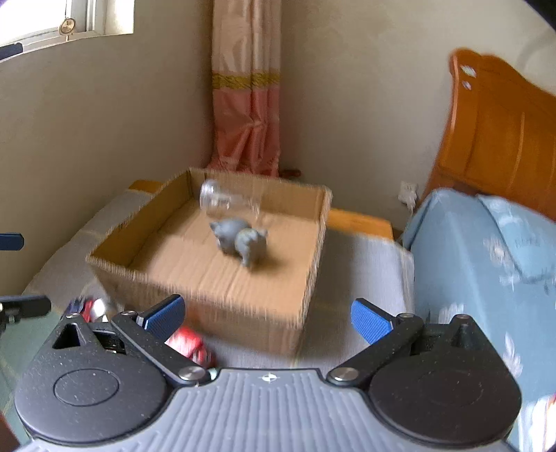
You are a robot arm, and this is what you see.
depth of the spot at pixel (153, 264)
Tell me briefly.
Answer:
32.5 cm or so.
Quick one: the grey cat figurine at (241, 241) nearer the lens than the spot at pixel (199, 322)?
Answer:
nope
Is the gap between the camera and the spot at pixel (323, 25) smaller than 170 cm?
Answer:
yep
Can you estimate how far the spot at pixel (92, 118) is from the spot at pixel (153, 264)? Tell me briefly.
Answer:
Around 36.5 cm, point to point.
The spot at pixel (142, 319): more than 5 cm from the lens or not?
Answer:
yep
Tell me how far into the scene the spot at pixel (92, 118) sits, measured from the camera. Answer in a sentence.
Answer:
It's 40.0 cm away.
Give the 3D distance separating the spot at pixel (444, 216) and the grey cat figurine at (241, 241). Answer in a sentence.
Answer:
The distance is about 75.7 cm.
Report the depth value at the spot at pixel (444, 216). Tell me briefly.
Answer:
Estimated at 73.4 cm.
